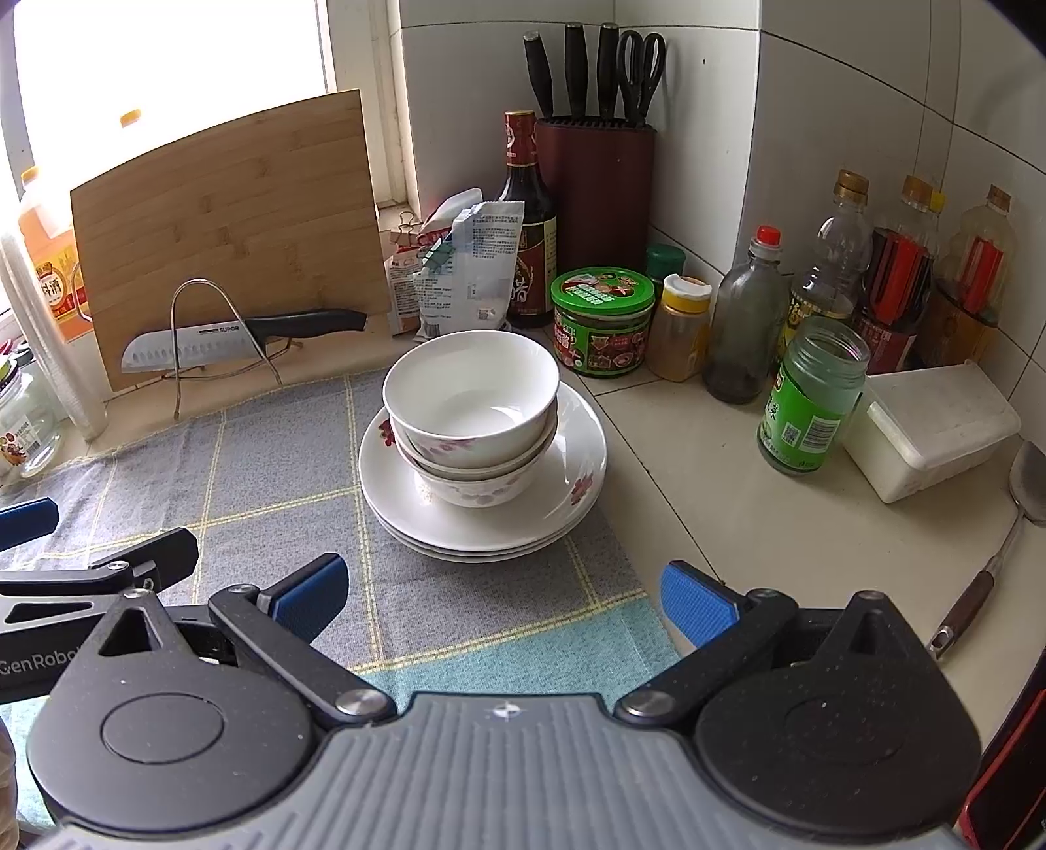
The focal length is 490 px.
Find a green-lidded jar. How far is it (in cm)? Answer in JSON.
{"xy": [601, 322], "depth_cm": 43.0}
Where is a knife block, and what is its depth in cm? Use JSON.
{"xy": [594, 191], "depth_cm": 45.6}
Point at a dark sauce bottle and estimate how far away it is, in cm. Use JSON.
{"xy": [531, 224], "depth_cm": 45.5}
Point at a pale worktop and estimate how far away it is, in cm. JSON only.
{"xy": [719, 497], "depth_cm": 36.5}
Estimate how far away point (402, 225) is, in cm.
49.5
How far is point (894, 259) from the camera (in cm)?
33.7
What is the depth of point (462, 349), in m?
0.335
